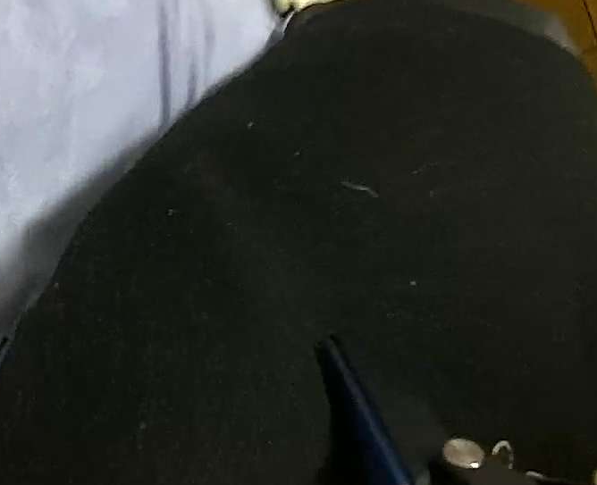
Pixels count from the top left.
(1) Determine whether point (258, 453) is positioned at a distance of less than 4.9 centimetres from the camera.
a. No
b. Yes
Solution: a
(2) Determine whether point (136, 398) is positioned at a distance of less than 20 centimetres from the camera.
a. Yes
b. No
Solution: a
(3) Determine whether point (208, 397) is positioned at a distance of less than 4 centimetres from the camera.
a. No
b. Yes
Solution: a
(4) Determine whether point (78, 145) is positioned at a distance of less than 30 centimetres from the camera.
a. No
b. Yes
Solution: b
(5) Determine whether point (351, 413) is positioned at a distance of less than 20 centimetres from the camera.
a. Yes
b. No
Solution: a
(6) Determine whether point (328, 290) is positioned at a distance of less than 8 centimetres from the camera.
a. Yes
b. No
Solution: b
